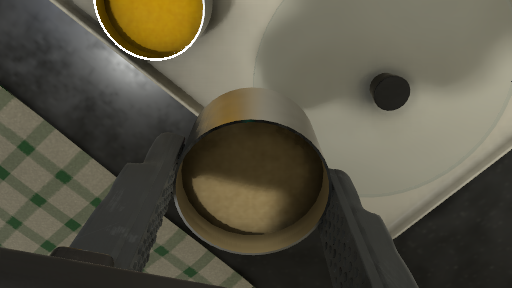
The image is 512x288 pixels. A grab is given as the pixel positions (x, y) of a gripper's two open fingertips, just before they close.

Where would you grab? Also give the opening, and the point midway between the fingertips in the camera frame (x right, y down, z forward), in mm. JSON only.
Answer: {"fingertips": [[359, 110], [410, 61]], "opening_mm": 46, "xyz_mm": [89, -40, 250]}

